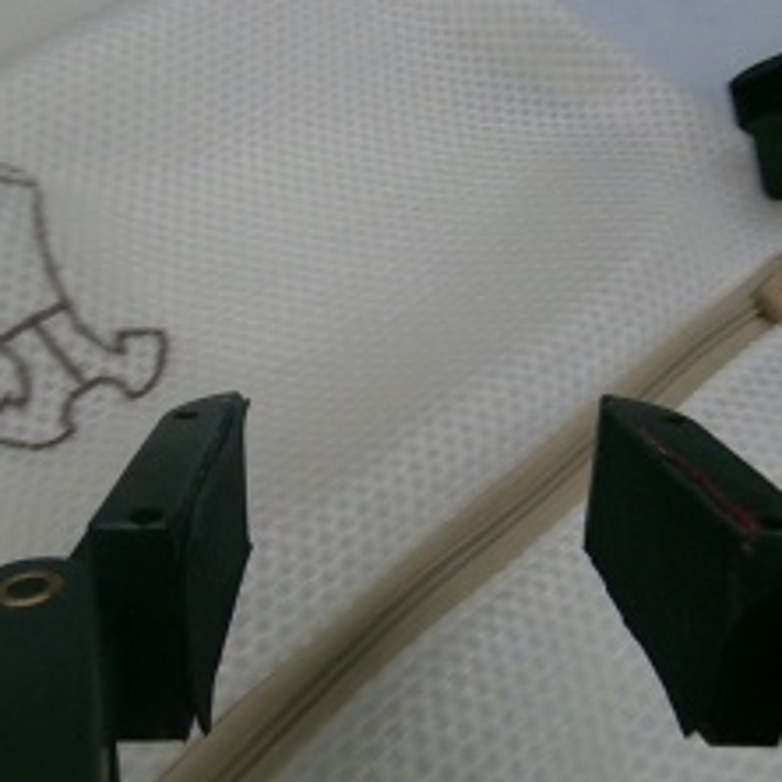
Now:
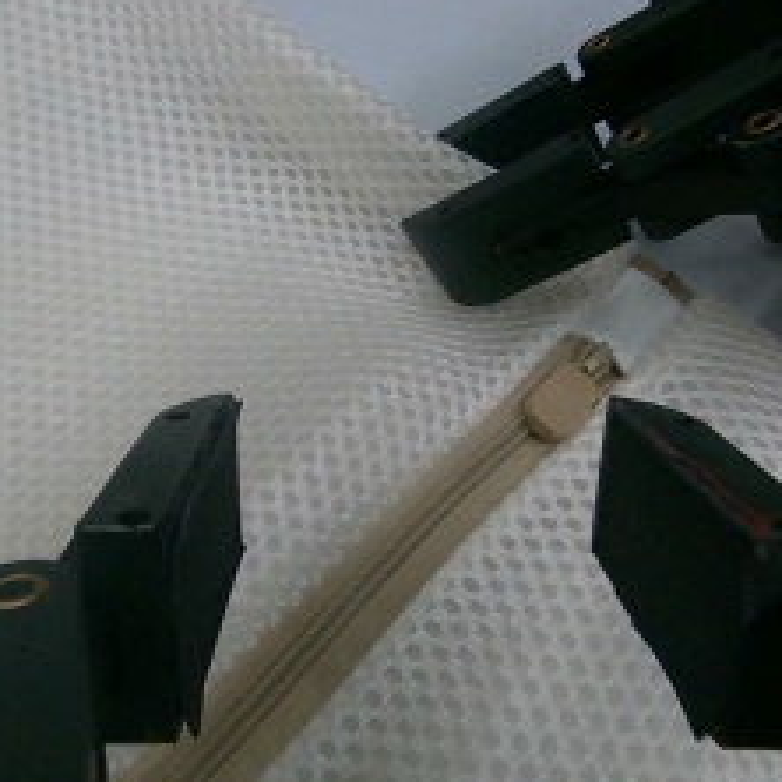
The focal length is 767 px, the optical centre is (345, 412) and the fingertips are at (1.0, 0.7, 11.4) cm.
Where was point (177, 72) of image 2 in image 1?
[461, 42]
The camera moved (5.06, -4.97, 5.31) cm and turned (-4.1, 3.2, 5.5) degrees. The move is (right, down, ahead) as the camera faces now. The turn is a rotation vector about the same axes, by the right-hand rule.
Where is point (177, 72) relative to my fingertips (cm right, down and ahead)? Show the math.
In image 1: (461, 42)
Lens distortion: small
Corrected for the turn = (461, 42) rotated by (4.1, -3.2, -5.5) degrees = (381, -34)
Parallax in x = 381 - 177 = 204 px
Pixels from centre = 381 - 345 = 36 px
Depth = (focal length * move right - pixels from centre * move ahead) / parallax = (767 * 5.06 - 36 * 5.31) / 204 = (3881.02 - 191.16) / 204 = 3689.86 / 204 = 18.1 cm
Right of the camera = (x - centre x) * depth / focal length = (177 - 345) * 18.1 / 767 = -4.0 cm
Down from the camera = (y - centre y) * depth / focal length = (72 - 412) * 18.1 / 767 = -8.0 cm
From the fingertips = (right, down, depth) - fingertips = (-4.0, -8.0, 18.1) - (1.0, 0.7, 11.4) = (-5.0, -8.7, 6.7) cm
Would closing now pinch that exact spot? no
